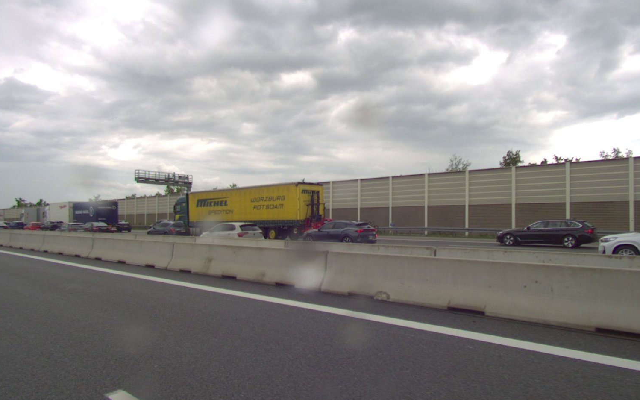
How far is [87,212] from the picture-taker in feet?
171

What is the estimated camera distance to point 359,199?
46.0m

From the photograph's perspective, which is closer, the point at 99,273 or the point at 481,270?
the point at 481,270

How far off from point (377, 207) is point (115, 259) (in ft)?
106

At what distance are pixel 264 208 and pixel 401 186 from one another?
17.1 meters

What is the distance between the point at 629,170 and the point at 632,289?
3090cm

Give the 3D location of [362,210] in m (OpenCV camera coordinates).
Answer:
(4.56, 1.07, 45.62)

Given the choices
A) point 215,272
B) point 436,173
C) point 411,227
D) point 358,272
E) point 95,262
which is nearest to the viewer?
point 358,272

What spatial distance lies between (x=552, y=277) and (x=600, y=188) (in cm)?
3100

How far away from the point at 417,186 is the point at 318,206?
15659mm

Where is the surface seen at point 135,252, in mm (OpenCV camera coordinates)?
(-6080, 1696, 14056)

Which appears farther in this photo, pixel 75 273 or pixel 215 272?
pixel 75 273

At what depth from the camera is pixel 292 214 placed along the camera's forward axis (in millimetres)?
29013

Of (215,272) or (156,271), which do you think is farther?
(156,271)

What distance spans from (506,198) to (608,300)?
107ft

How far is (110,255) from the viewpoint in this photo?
15.2 m

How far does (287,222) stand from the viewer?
29.3m

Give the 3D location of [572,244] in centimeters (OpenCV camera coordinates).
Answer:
(1274, 217, 2133)

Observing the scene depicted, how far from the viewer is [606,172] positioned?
31110 mm

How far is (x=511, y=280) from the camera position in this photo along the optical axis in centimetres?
616

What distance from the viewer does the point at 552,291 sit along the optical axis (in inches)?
228

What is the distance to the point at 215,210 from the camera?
35.0 metres

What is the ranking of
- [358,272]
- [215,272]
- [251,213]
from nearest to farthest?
1. [358,272]
2. [215,272]
3. [251,213]
